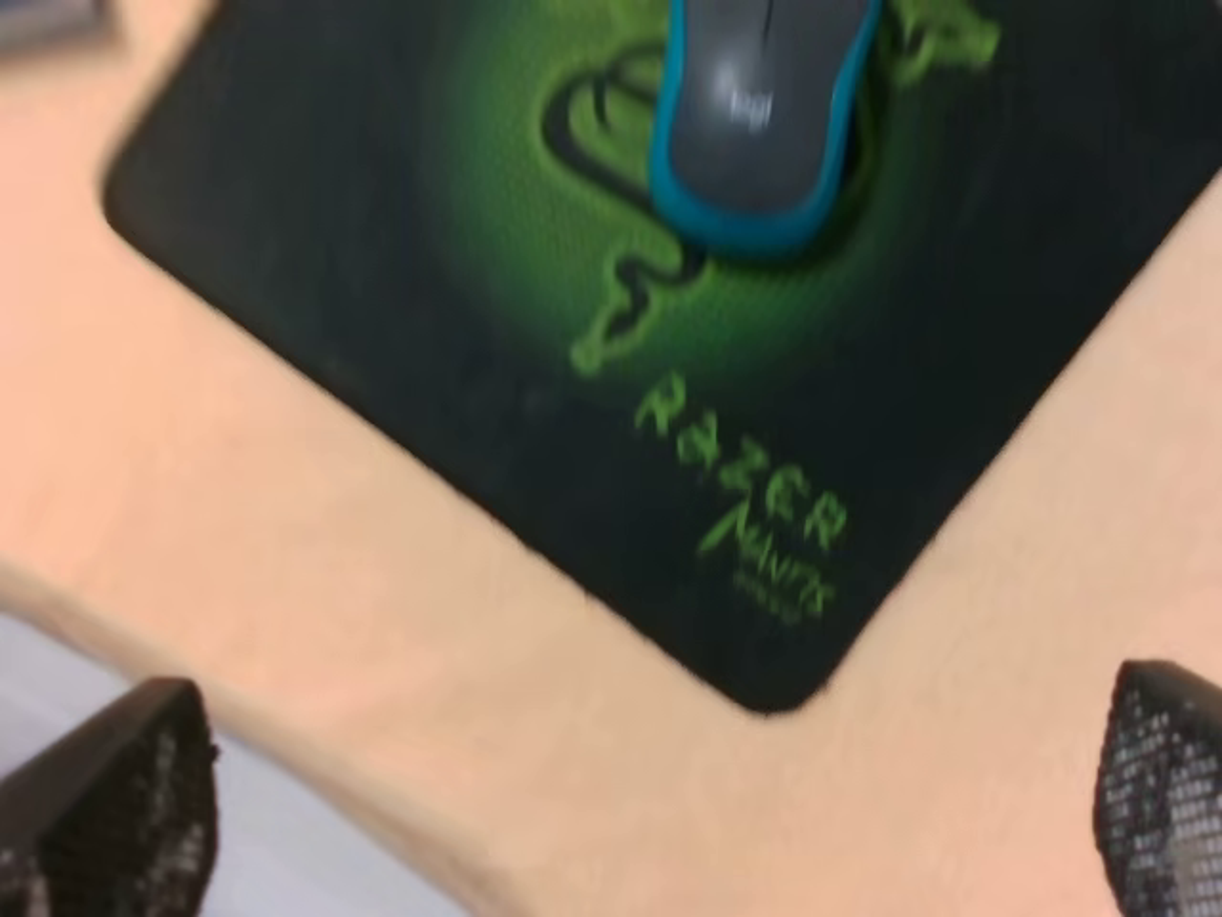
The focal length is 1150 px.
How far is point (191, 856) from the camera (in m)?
0.12
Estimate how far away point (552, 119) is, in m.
0.35
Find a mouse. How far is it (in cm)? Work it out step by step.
Location: (760, 75)
Edge pixels: (658, 107), (849, 134)
Span in the image = sqrt((849 - 658)**2 + (134 - 107)**2) = 193 px
True span ~ 5.3 cm
Distance = focal length * true span / span in the image = 1150 * 5.3 / 193 = 31.6 cm
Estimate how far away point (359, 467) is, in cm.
36.3
